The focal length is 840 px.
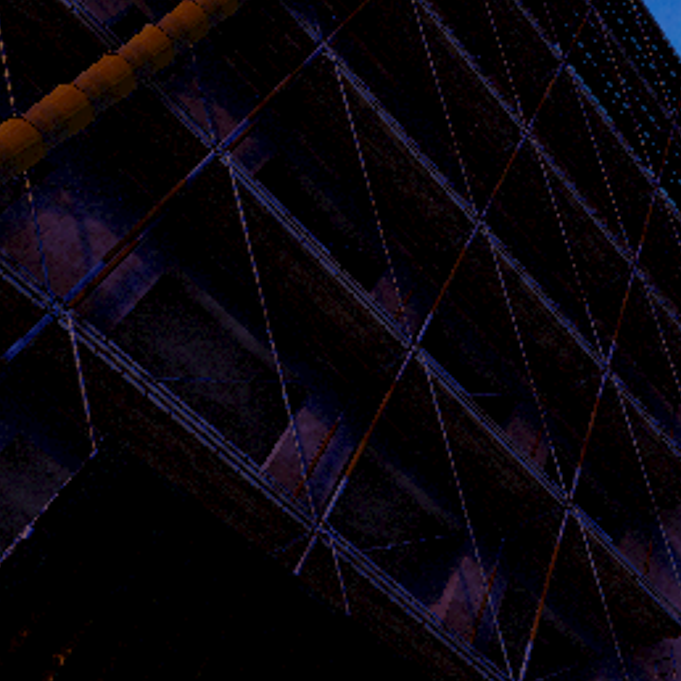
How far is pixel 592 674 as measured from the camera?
51.3ft

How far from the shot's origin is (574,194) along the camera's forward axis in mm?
19861

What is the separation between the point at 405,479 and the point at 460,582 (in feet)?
6.86

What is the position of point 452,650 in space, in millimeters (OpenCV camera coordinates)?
(1576, 4361, 11216)

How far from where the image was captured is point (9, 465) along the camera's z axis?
41.1ft

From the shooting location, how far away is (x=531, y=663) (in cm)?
1758

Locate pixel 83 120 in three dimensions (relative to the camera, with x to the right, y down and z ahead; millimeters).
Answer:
(-2855, -2344, 10871)

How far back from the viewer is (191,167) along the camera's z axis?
13.6 meters

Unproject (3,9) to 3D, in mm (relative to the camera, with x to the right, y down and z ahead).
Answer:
(-4410, -4206, 13285)

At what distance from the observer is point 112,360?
10440 mm

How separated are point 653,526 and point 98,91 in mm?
14405

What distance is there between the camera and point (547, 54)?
2270cm

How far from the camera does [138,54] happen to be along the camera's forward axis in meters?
11.9

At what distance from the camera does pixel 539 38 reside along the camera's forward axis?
74.1 ft

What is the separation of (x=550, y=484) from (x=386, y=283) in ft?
16.9

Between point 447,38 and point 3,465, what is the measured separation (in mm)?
12483
